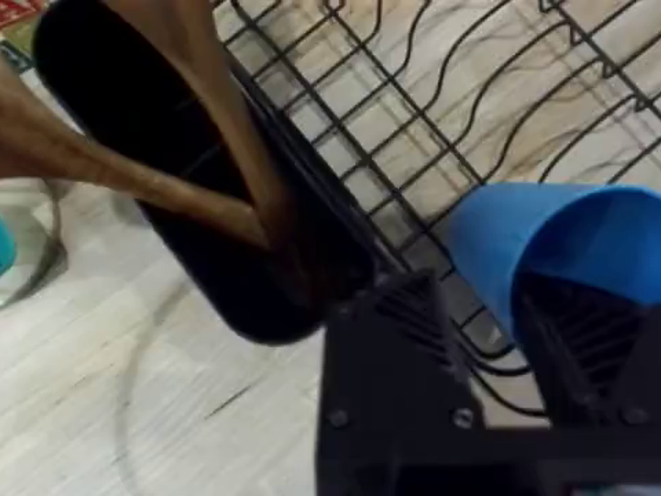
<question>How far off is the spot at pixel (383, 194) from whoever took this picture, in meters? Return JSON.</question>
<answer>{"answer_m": 0.300}</answer>
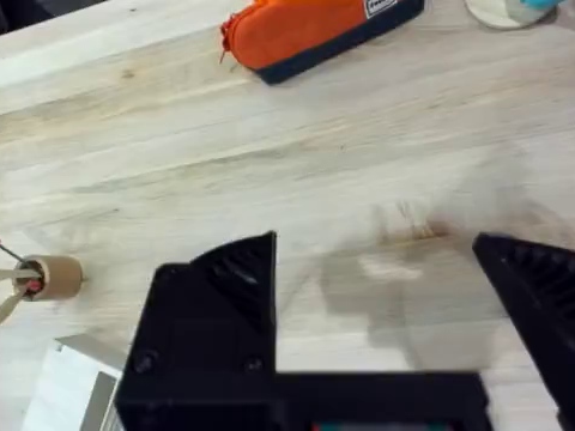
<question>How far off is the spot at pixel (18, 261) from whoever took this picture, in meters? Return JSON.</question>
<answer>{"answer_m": 0.611}</answer>
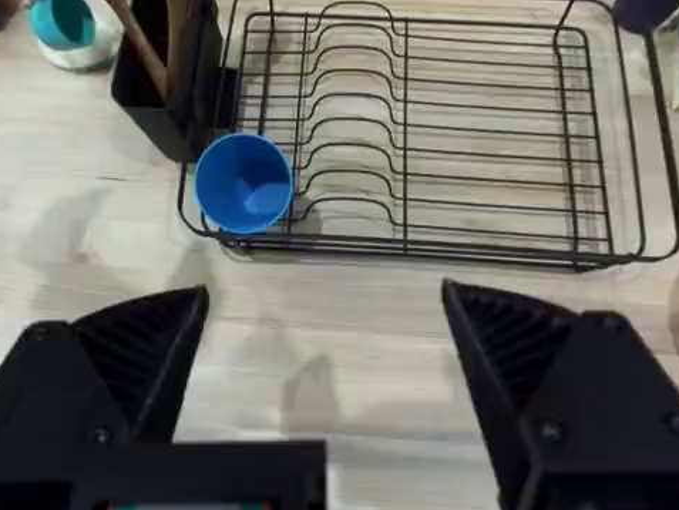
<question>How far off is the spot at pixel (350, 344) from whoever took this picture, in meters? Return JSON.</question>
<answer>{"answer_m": 0.467}</answer>
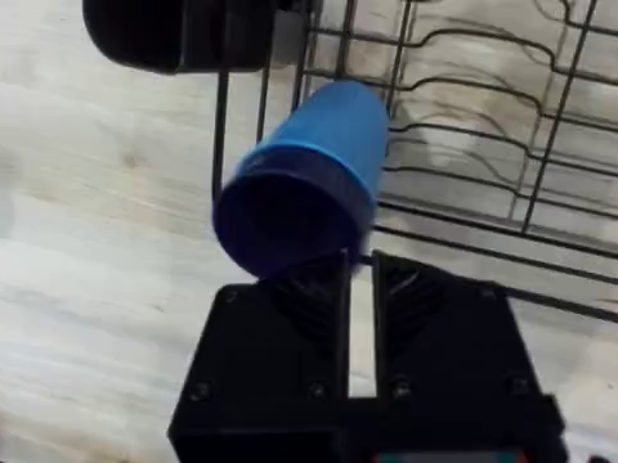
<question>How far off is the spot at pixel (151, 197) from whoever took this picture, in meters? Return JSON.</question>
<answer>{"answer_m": 0.396}</answer>
